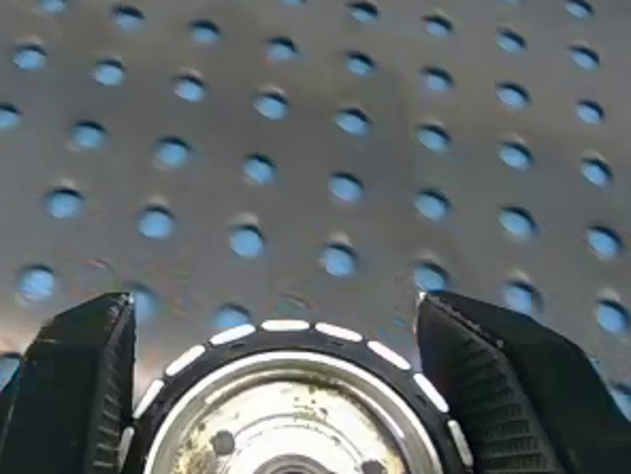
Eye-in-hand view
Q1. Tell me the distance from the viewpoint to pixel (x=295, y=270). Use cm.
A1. I'd estimate 16.1 cm.

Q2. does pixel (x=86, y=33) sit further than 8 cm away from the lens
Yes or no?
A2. Yes

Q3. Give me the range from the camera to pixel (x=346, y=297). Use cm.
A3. About 16.0 cm.

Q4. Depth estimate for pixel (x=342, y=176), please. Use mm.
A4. I'd estimate 175 mm.

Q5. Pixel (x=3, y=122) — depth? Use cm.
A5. 16.2 cm from the camera.

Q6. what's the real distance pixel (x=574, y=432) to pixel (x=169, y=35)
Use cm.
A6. 13.7 cm

